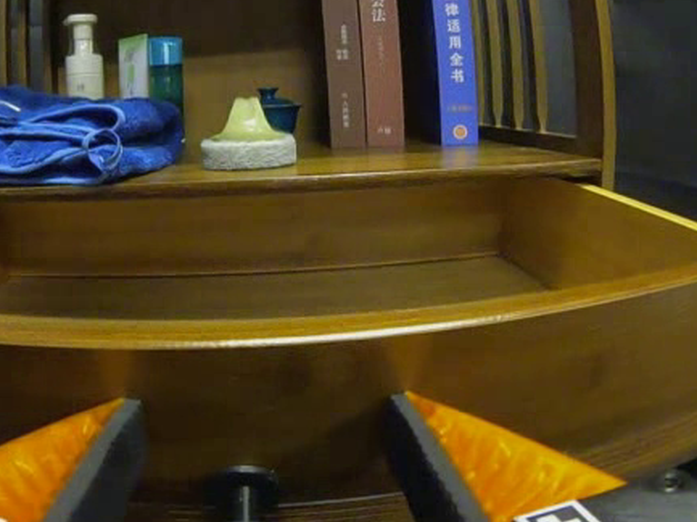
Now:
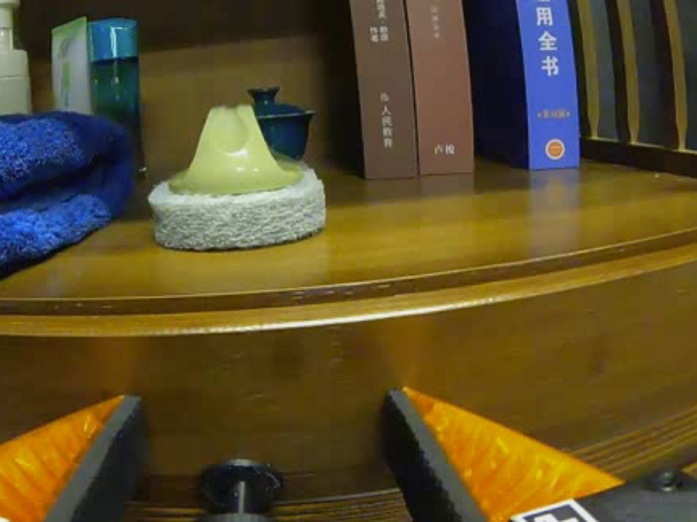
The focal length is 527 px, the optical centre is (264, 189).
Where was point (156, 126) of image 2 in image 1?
[195, 106]
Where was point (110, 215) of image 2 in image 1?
[172, 159]
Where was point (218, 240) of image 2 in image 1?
[238, 164]
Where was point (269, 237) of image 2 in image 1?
[266, 164]
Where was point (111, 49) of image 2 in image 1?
[164, 58]
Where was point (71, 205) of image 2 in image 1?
[155, 149]
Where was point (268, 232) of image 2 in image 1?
[264, 161]
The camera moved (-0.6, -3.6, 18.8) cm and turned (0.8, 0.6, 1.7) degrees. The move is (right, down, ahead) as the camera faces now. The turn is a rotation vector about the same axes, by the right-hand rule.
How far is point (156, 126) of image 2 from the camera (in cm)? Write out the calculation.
Same point in image 1: (195, 106)
Lens distortion: too large to triangulate
Estimated depth ≈ 48.7 cm
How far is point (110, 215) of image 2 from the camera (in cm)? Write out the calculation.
Same point in image 1: (172, 159)
Lens distortion: small
Without the rotation = (172, 159) rotated by (-0.8, -0.6, -1.7) degrees = (166, 169)
Shift in x = 166 - 110 = 56 px
Pixels from centre = 166 - 264 = -98 px
Depth = (focal length · move right - pixels from centre · move ahead) / shift = (527 · (-0.6) - (-98) · 18.8) / 56 = (-316.2 - (-1842.4)) / 56 = 1526.2 / 56 = 27.3 cm
